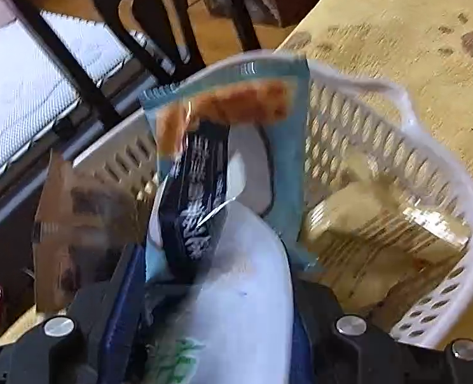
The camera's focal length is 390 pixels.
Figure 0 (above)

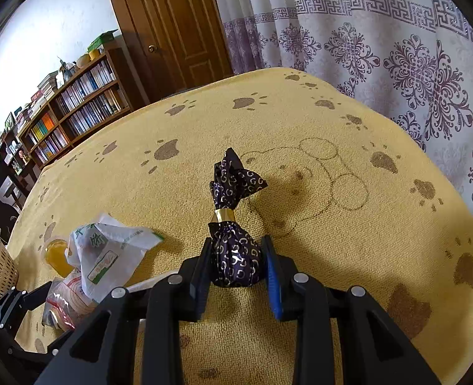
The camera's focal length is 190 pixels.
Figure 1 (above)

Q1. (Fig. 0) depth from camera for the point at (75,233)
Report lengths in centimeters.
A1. 15.2

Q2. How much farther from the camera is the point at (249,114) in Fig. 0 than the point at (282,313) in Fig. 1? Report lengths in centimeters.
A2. 9.3

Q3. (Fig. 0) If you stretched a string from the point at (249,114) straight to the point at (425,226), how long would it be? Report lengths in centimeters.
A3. 8.4

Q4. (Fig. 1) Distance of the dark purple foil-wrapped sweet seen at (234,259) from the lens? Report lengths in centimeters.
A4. 9.7

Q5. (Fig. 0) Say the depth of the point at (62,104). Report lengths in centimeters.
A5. 112.0

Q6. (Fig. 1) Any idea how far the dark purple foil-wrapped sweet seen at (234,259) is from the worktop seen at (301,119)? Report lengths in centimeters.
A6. 19.5

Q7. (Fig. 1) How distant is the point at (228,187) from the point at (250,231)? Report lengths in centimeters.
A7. 3.8

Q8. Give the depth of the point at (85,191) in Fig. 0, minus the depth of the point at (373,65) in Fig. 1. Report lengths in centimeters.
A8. -5.1

